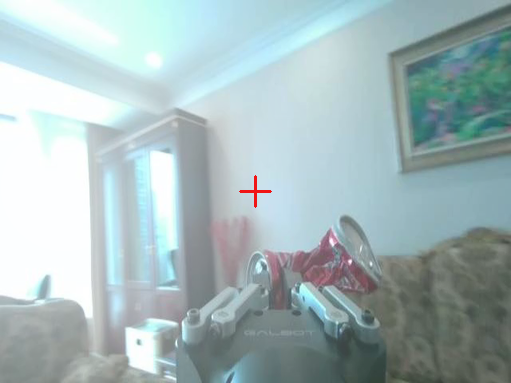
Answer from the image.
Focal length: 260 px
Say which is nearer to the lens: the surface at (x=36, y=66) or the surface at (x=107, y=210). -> The surface at (x=36, y=66)
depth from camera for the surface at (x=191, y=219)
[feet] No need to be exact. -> 8 ft
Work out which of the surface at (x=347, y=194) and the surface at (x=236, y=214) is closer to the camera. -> The surface at (x=347, y=194)
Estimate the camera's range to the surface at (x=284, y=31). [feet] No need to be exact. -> 8 ft
